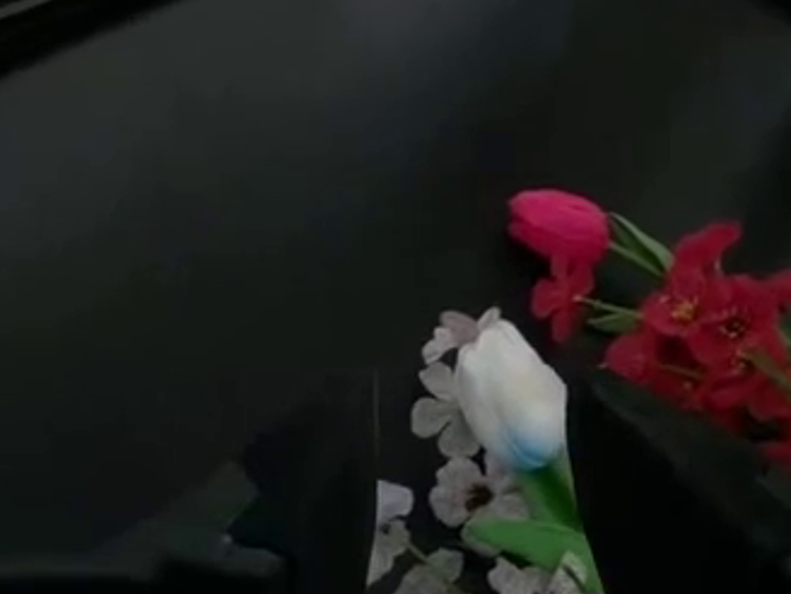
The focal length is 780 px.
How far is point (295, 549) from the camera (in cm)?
6.1
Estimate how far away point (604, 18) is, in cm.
52.2
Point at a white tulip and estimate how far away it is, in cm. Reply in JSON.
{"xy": [510, 389], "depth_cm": 25.0}
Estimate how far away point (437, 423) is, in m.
0.302
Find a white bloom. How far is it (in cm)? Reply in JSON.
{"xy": [473, 496], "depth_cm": 27.4}
